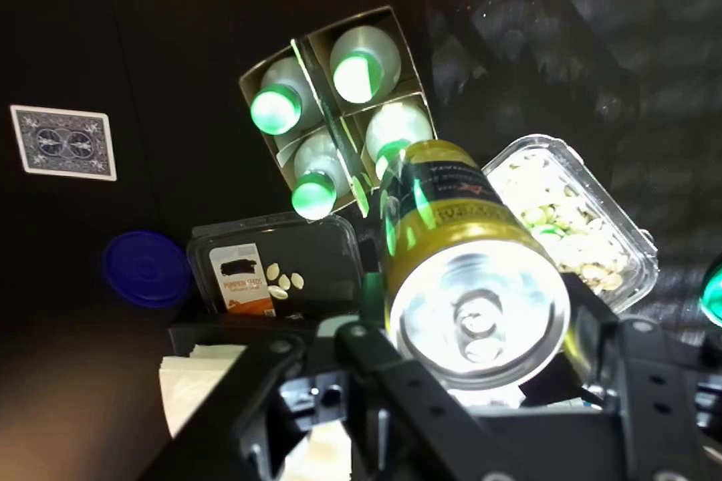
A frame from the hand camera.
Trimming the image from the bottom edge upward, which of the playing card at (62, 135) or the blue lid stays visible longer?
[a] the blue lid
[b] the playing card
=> [b]
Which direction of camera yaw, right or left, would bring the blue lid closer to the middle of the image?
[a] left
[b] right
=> [a]
